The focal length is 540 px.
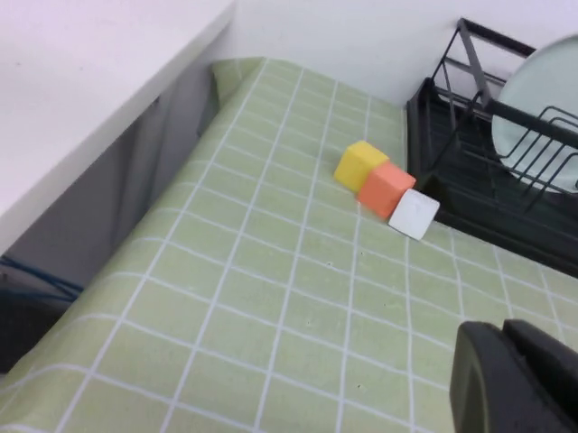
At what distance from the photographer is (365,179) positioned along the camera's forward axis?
0.528 metres

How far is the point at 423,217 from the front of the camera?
49.7 centimetres

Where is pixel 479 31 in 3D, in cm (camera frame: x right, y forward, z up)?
(24.8, 70.9, 24.9)

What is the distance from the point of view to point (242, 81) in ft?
2.464

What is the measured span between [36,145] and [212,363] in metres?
0.197

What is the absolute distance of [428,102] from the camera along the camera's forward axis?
72.5 centimetres

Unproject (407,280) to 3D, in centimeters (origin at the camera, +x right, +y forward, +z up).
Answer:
(10.2, 45.9, -4.7)

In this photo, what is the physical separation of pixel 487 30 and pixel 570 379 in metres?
0.710

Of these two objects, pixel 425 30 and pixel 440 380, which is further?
pixel 425 30

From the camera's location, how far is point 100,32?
547 millimetres

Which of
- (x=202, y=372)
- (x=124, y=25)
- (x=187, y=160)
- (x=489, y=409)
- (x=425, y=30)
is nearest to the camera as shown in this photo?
(x=489, y=409)

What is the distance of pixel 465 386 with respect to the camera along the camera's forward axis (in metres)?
0.105

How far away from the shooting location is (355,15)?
0.727 m

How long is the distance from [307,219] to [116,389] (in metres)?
0.233

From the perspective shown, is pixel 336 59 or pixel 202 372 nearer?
pixel 202 372

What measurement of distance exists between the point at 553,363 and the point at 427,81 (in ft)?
2.332

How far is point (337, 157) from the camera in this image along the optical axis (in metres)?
0.588
